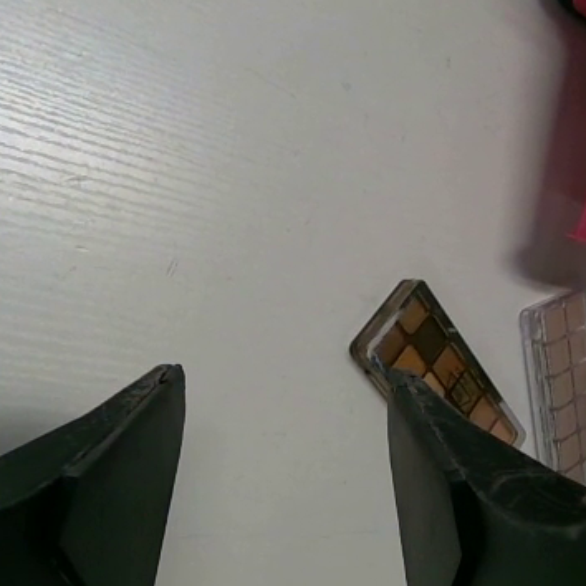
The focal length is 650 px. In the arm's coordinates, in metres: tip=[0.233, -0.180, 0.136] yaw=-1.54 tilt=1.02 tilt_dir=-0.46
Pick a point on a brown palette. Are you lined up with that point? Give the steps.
Brown palette: at (409, 335)
Going straight down, the gripper lands at: (99, 342)
Gap right in the image ≈ 0.154 m
Gap up in the image ≈ -0.003 m
Image right, in the arm's axes = (cos(yaw), sin(yaw)) = (cos(-1.54), sin(-1.54)) = (0.031, -1.000)
Image up, in the arm's axes = (-sin(yaw), cos(yaw)) = (1.000, 0.031)
Move = gap right × image right + gap up × image up = 0.154 × (0.031, -1.000) + (-0.003) × (1.000, 0.031) = (0.002, -0.154) m
Target = tip + move = (0.233, -0.180) + (0.002, -0.154) = (0.235, -0.334) m
Length of the move = √(0.002² + (-0.154)²) = 0.154 m
Lined up (within 0.02 m)? 0.154 ≥ 0.02, so no
